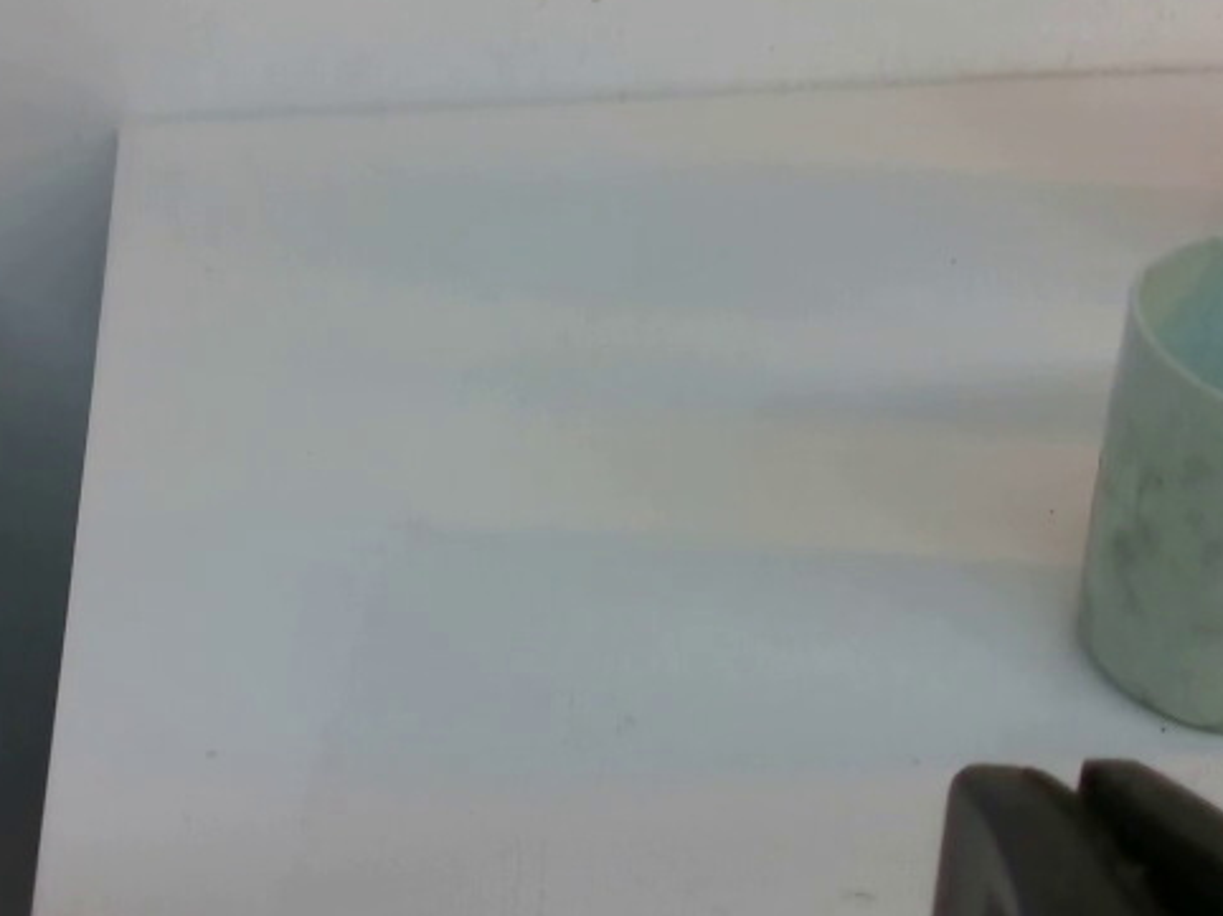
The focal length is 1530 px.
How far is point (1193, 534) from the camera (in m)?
0.303
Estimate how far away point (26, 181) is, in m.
0.635
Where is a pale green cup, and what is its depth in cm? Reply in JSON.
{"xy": [1206, 498], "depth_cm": 29.7}
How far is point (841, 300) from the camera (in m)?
0.497
